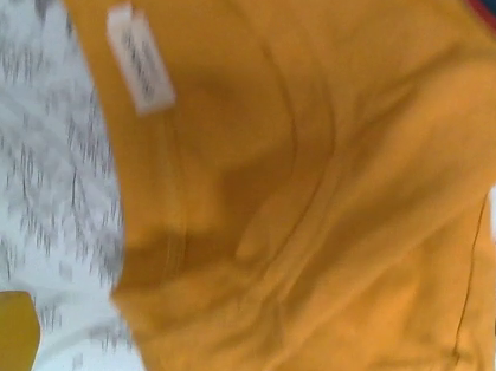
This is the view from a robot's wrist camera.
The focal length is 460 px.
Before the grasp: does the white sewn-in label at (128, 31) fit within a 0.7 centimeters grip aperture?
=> No.
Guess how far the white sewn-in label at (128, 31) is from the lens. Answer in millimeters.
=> Approx. 198 millimeters.
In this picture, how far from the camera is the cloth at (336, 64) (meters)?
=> Approx. 0.203 meters.
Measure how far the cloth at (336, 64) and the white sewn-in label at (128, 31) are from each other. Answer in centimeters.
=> Approx. 9.1 centimeters.
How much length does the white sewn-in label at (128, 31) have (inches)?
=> Approx. 1.9 inches.
